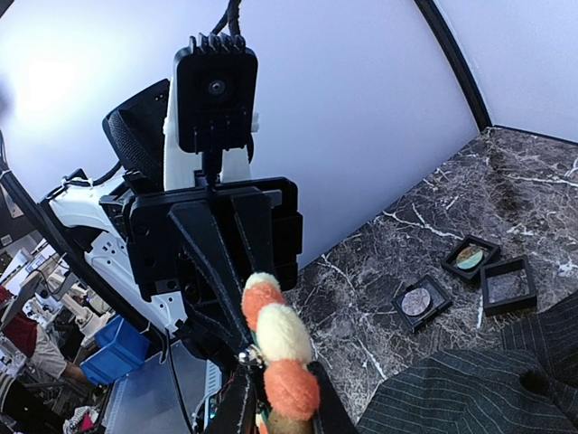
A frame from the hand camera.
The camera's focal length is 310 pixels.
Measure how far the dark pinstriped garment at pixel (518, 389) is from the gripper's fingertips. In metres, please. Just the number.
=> 0.204
